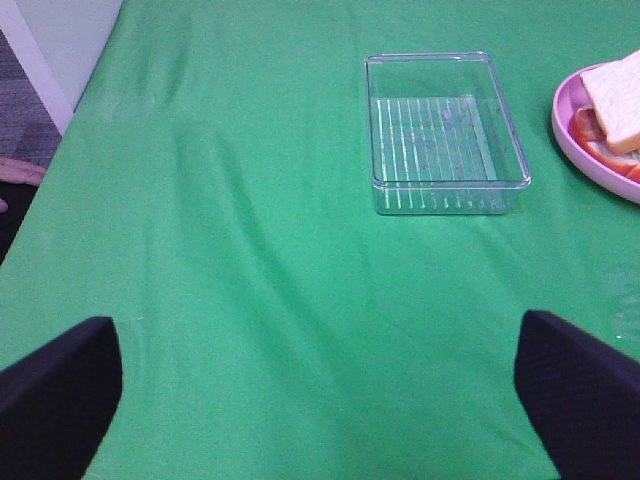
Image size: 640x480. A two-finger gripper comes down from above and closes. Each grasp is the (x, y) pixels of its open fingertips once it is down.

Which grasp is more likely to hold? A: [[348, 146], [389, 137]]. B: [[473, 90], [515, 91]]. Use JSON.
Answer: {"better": "A", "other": "off_balance"}

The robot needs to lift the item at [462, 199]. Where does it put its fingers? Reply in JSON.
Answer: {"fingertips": [[474, 132], [521, 132]]}

